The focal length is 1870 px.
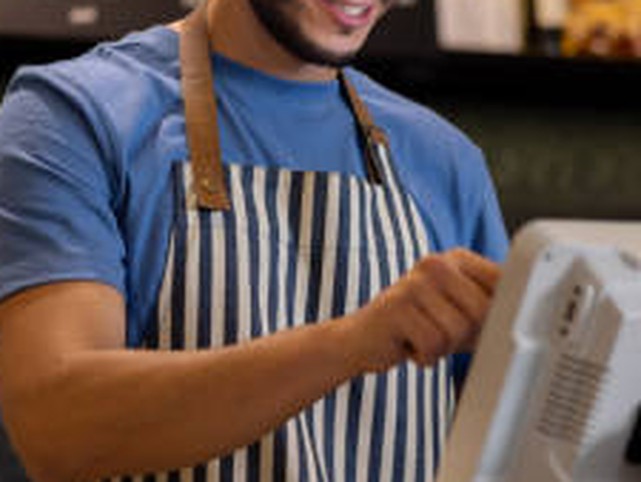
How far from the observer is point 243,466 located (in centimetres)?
176

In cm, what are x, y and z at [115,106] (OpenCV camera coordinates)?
(-20, -13, 183)

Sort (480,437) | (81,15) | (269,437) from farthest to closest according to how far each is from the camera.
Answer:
(81,15) → (269,437) → (480,437)

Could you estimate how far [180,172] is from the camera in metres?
1.86

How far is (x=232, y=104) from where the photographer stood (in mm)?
1937

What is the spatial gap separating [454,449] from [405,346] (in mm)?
113

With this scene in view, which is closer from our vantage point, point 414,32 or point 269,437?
point 269,437

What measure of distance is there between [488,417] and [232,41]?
754 millimetres

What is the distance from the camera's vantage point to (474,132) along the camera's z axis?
369 centimetres

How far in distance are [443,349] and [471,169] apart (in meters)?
0.74

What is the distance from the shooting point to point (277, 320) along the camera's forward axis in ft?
6.08

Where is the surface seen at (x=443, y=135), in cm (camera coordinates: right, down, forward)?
(14, -12, 209)

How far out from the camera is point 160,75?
6.24ft

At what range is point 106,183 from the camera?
1.79m

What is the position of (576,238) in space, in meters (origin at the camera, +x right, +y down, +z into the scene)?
(0.18, 0.00, 1.28)

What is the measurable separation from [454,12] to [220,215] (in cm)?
152

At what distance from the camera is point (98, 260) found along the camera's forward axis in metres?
1.70

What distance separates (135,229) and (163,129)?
0.11 metres

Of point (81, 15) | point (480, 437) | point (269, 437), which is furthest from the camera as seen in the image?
point (81, 15)

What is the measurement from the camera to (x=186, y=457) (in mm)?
1584

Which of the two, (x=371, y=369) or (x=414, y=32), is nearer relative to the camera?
(x=371, y=369)

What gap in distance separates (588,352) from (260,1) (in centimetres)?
71

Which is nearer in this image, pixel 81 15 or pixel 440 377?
pixel 440 377
